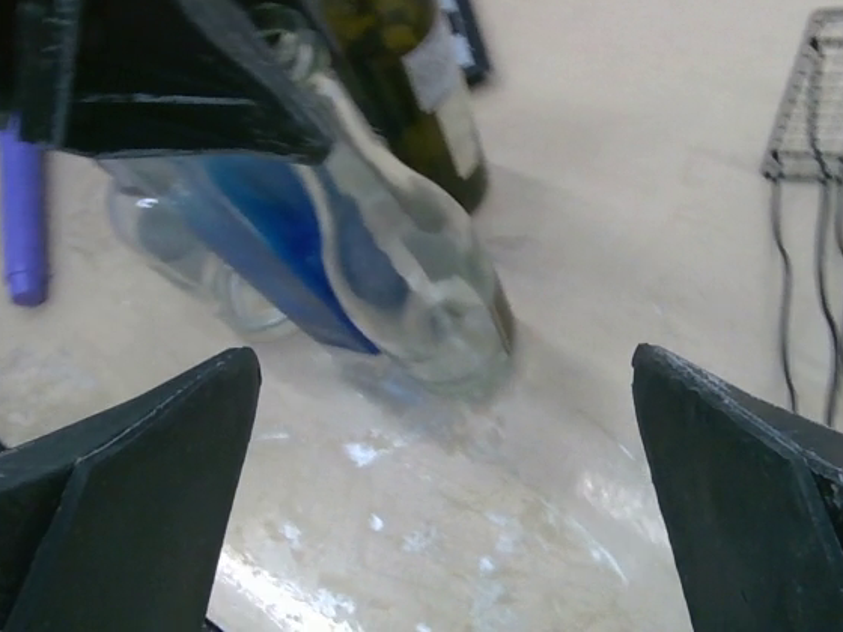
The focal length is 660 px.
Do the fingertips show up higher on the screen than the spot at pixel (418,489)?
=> Yes.
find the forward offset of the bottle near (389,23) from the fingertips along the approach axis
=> 25.8 centimetres.
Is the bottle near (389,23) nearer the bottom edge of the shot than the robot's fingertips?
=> No.
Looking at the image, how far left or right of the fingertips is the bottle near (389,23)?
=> Left 2.9 centimetres.
